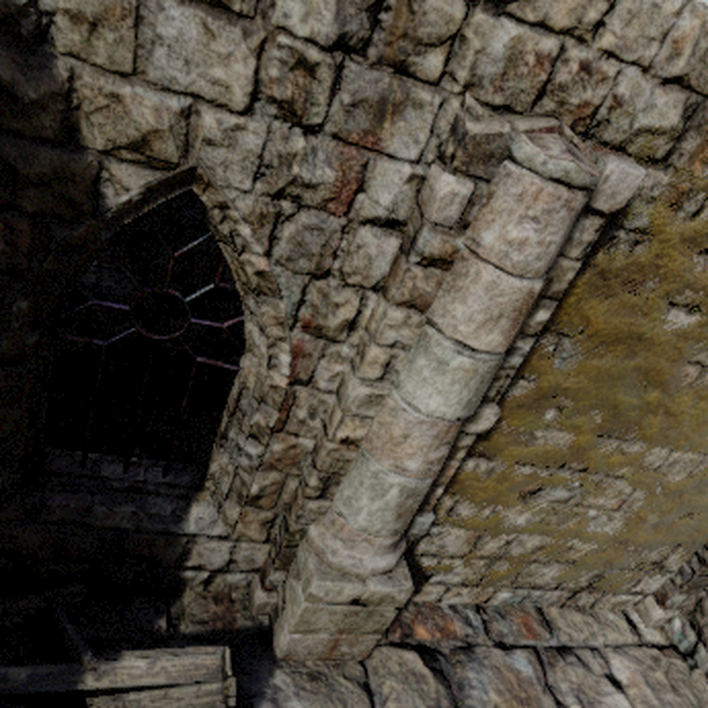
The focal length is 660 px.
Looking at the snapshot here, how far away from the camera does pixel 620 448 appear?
21.7 ft

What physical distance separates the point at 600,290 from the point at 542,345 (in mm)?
613

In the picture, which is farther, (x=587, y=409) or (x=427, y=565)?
(x=427, y=565)

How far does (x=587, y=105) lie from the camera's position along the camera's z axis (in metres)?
4.44

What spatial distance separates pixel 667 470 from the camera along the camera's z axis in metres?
7.01

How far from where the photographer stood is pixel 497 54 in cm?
412

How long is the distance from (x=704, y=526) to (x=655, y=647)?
5.82 feet

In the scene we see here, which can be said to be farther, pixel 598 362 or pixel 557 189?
pixel 598 362

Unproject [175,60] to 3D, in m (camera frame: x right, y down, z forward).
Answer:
(-1.00, -1.62, 3.72)

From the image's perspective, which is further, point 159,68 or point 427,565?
point 427,565

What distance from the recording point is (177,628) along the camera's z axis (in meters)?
6.03

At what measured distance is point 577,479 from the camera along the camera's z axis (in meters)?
6.71

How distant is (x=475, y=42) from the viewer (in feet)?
13.3

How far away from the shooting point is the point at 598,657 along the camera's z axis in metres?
7.77

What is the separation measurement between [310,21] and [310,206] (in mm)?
1072

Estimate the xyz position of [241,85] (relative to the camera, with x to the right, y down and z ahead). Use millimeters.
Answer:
(-662, -1540, 3871)

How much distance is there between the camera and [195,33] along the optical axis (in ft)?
12.0

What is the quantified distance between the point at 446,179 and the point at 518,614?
5.76 meters

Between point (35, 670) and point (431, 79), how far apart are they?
523 cm

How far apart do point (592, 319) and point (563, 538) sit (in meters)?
2.97

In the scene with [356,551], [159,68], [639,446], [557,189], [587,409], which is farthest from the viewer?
[639,446]

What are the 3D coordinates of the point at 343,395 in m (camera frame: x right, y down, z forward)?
(-0.09, 0.34, 5.16)

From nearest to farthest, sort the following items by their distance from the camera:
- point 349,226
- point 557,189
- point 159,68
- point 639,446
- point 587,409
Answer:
point 159,68 → point 557,189 → point 349,226 → point 587,409 → point 639,446
